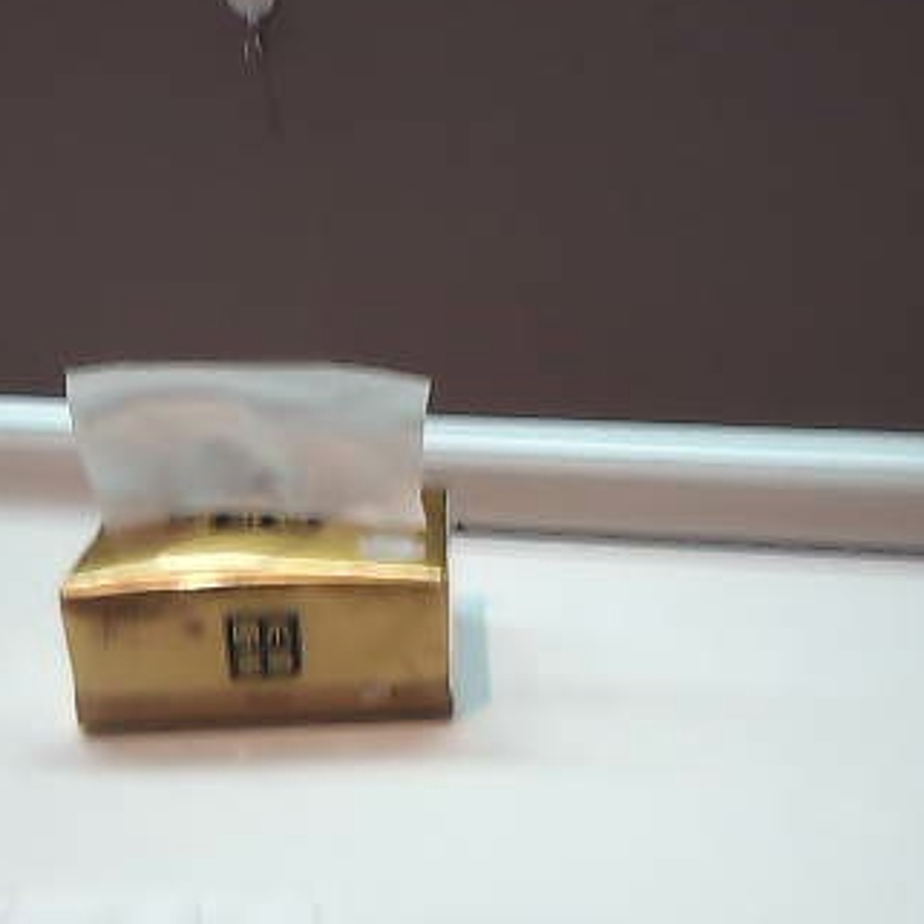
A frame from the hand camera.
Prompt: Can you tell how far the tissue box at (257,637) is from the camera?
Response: 46.2 centimeters.

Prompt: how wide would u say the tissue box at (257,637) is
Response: 7.5 centimeters.

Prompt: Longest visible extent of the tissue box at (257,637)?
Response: 13.1 centimeters.

